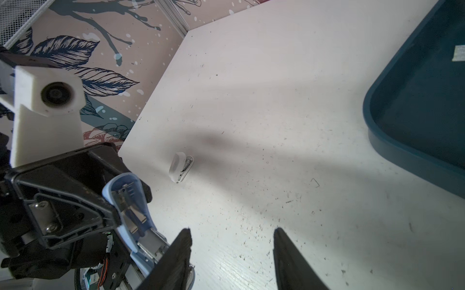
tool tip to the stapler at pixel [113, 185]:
4 inches
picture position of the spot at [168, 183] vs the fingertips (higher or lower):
higher
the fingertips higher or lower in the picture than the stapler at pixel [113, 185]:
lower
